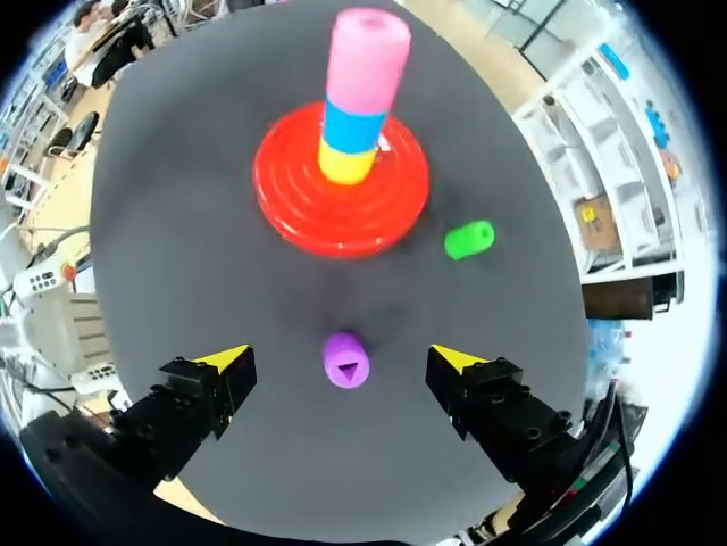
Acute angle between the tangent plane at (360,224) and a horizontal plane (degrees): 3
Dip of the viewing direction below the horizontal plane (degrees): 79
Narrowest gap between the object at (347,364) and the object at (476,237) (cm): 12.3
